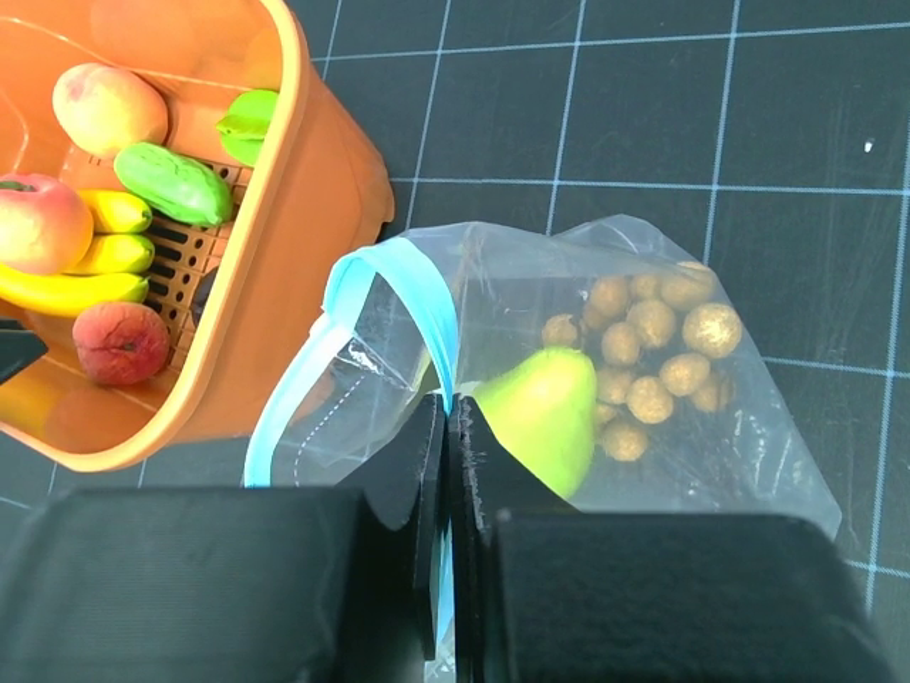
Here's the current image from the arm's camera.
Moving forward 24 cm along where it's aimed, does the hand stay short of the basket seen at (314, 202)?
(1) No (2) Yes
1

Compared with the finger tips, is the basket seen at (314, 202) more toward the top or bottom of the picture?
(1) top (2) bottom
1

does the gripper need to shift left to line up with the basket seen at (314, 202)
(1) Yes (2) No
1

